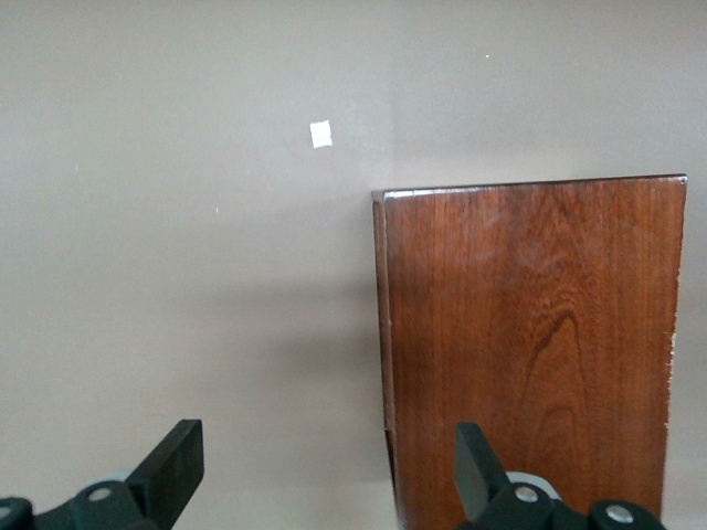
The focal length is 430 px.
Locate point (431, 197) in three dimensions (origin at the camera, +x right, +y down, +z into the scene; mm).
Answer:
(61, -60, 351)

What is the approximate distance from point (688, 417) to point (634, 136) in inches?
16.54

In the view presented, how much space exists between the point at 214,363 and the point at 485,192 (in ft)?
1.406

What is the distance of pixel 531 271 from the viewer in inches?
14.32

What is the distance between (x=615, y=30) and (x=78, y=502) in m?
0.674

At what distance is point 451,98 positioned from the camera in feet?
1.755

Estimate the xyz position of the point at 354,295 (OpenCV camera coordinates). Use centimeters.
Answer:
(-0.4, 3.4, 57.5)

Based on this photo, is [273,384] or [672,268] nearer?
[672,268]

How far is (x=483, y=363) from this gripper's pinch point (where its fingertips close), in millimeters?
247

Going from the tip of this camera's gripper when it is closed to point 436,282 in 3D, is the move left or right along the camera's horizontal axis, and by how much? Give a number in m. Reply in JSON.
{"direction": "right", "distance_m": 0.078}

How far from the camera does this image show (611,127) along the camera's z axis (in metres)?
0.547

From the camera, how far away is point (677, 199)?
35.6cm

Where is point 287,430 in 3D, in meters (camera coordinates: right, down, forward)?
(-0.098, 0.228, 0.608)

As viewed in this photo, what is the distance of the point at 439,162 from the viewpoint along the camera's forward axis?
0.548 metres

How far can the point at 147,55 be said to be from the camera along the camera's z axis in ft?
1.689

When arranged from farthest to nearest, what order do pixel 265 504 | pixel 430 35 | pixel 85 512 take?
1. pixel 265 504
2. pixel 430 35
3. pixel 85 512

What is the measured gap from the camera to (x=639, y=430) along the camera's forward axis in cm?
39.4

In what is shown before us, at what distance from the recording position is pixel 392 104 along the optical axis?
534 millimetres

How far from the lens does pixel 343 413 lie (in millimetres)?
606

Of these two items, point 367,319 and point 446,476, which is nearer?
point 446,476

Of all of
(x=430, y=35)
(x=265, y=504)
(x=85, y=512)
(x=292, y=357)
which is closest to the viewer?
(x=85, y=512)

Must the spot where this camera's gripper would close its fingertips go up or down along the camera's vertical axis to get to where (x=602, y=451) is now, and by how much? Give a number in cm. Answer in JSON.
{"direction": "down", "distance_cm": 10.8}

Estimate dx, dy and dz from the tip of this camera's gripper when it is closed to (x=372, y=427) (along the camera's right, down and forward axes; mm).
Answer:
(33, 164, 447)

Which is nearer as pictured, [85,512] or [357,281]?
[85,512]

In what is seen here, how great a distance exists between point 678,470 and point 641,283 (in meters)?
0.467

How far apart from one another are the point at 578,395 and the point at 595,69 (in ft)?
1.338

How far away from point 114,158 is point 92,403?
339mm
